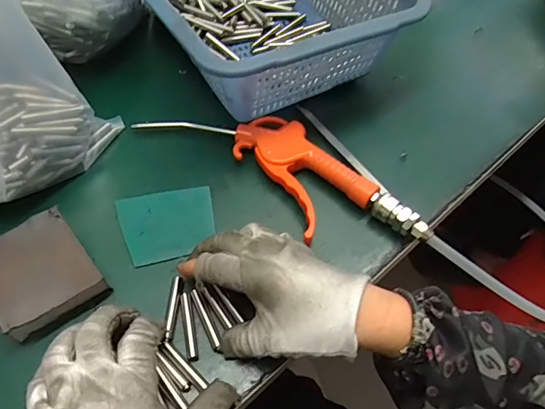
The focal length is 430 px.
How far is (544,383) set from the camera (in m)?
0.249

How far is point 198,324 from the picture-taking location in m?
0.310

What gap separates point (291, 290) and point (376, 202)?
0.134 meters

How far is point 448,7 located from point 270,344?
54.9 centimetres

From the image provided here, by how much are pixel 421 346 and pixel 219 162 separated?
0.236 meters

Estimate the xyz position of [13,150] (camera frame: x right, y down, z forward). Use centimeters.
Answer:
(-21.0, -4.4, 34.7)

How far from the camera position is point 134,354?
9.96 inches

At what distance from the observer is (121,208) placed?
0.365 meters

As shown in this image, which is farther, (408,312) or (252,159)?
(252,159)

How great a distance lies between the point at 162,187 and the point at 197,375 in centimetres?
17.7

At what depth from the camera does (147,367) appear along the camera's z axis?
0.829ft

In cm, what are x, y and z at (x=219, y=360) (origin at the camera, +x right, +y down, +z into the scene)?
(-3.6, 10.7, 29.5)

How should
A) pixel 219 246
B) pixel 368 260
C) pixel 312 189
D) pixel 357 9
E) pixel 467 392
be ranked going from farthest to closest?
pixel 357 9
pixel 312 189
pixel 368 260
pixel 219 246
pixel 467 392

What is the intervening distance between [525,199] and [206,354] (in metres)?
0.505

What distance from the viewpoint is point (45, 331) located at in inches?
12.05

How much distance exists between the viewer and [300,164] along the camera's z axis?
1.260ft

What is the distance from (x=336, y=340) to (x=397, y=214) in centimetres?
13.7

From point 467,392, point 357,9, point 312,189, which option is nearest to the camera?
point 467,392

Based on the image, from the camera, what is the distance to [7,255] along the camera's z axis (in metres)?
0.311

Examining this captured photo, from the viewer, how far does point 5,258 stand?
0.310 m

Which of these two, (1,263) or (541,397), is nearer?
(541,397)

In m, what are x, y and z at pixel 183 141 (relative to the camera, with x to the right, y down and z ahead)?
(-0.086, -0.061, 0.414)

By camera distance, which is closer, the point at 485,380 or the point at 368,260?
the point at 485,380
